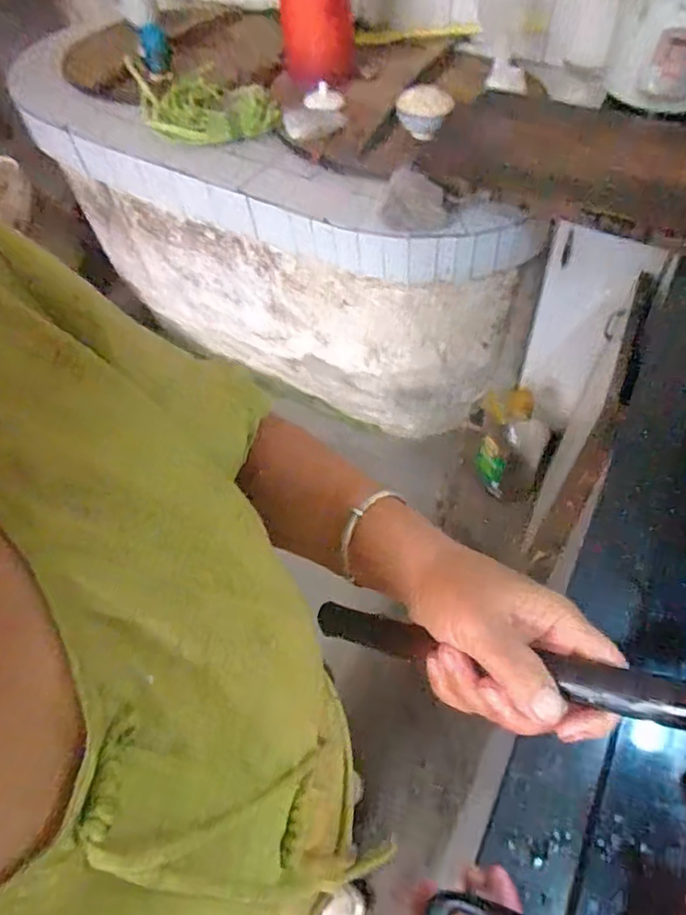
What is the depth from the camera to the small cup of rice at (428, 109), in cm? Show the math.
Edge pixels: (438, 86), (405, 130)
Actual size across the view: about 10.9 cm
Apparent size = sqrt((438 - 405)^2 + (130 - 86)^2) = 55 px
Focal length: about 580 px
Distance from the camera = focal length * actual size / apparent size = 580 * 10.9 / 55 = 114.9 cm
